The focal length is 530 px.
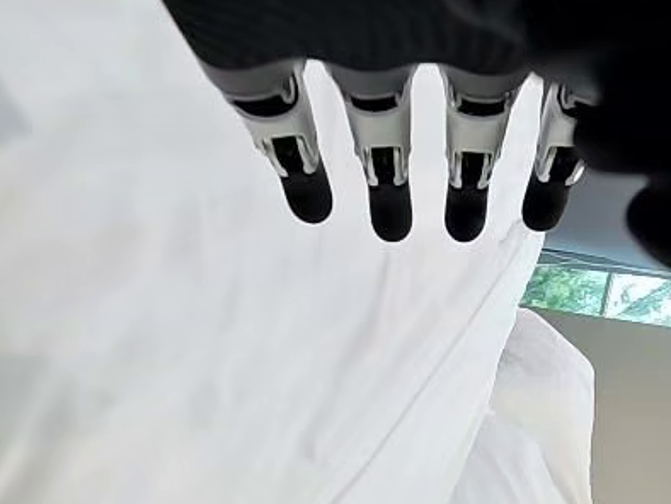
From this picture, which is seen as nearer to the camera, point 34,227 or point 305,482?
point 34,227

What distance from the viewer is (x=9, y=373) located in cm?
19.4

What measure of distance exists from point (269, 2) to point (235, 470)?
0.281m

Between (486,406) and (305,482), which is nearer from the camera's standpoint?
(305,482)

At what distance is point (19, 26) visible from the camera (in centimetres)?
18.0

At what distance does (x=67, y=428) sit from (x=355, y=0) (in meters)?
0.201

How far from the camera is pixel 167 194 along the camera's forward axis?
0.773 ft

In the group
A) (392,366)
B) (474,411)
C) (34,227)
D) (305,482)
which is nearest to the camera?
(34,227)

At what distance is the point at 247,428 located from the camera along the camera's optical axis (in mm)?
309

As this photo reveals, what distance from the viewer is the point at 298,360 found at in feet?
1.123

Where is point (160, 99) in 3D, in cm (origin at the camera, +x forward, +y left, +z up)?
(22.6, 6.4, 5.6)

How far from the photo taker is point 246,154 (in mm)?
272

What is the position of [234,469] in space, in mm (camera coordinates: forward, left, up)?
(304, 58, -124)

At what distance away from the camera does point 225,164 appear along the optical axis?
0.261m

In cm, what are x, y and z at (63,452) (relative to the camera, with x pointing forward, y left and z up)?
(21.6, 10.2, -7.7)

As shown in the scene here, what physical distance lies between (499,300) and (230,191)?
2.003 feet

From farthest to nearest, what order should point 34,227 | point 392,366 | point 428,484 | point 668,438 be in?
1. point 668,438
2. point 428,484
3. point 392,366
4. point 34,227

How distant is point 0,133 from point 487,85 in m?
0.147

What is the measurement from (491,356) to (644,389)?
59.0cm

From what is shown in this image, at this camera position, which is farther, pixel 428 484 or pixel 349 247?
pixel 428 484

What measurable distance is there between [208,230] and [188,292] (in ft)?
0.096

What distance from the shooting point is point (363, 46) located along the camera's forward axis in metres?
0.085

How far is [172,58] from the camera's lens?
228mm
